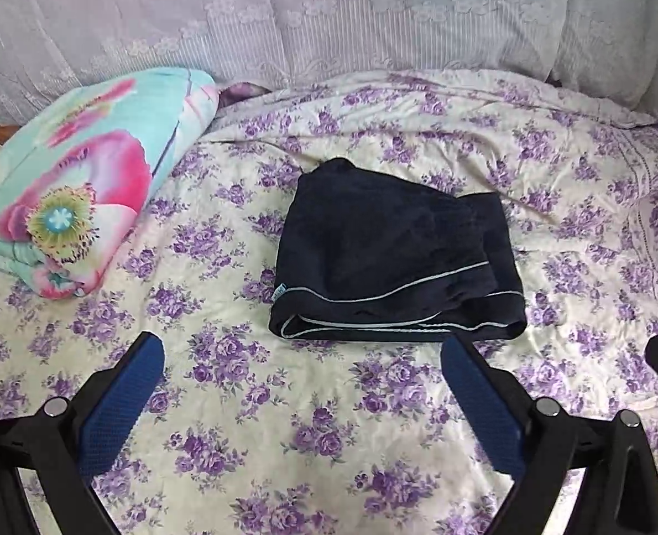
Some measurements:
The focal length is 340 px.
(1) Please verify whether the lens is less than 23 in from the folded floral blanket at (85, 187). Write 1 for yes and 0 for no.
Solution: 1
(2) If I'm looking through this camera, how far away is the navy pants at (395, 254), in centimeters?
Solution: 34.4 cm from the camera.
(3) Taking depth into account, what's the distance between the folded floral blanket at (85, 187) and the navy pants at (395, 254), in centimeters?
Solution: Around 35.7 cm, point to point.
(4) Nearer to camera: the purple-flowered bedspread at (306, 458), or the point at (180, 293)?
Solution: The purple-flowered bedspread at (306, 458), it seems.
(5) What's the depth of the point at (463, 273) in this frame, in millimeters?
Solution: 324 mm or so.
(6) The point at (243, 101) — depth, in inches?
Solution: Depth: 22.1 in.
